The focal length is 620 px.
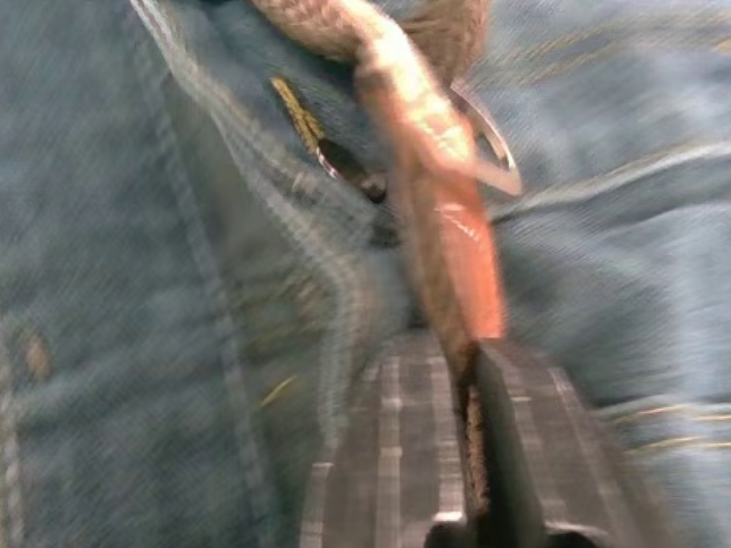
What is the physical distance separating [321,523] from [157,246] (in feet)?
0.278

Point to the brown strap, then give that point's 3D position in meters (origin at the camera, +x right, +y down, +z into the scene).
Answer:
(454, 265), at (0.014, -0.001, 0.100)

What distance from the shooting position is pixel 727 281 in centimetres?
14.0

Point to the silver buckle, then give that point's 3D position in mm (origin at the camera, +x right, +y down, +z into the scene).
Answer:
(486, 156), at (23, -22, 118)

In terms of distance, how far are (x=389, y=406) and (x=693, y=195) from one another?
0.370ft

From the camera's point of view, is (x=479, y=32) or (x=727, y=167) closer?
(x=479, y=32)

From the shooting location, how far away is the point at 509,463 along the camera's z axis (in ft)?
0.221

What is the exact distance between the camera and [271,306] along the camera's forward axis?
124 millimetres

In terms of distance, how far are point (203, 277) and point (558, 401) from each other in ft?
0.258

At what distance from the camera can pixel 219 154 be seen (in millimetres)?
134

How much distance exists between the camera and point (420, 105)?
0.108 meters

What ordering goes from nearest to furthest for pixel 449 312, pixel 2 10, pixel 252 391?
pixel 449 312 → pixel 252 391 → pixel 2 10

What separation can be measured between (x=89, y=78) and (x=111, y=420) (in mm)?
76

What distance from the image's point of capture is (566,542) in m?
0.059

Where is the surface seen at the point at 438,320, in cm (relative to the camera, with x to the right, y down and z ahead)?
(1.2, 0.8, 9.9)

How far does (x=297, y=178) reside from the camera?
126 mm

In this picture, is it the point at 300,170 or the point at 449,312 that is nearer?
the point at 449,312

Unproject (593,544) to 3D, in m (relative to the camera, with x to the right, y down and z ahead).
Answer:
(0.022, 0.026, 0.057)

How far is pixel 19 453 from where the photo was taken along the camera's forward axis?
116 millimetres
